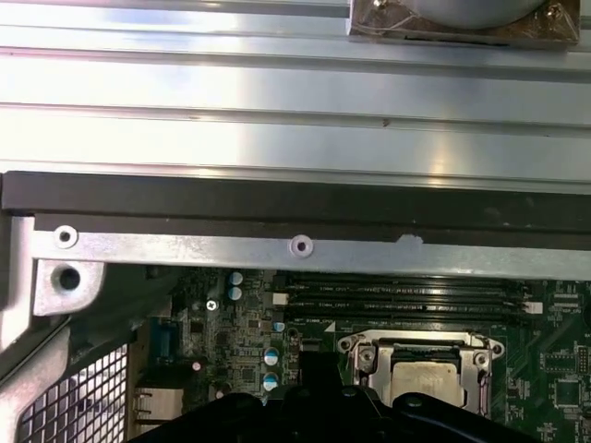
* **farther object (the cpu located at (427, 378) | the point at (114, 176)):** cpu located at (427, 378)
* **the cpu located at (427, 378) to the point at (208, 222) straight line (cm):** 19.1
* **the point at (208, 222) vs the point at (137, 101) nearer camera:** point at (208, 222)
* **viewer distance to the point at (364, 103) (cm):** 25.8
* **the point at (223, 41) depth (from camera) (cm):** 25.7
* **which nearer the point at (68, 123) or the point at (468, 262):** point at (468, 262)
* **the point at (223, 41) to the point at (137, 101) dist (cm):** 7.3
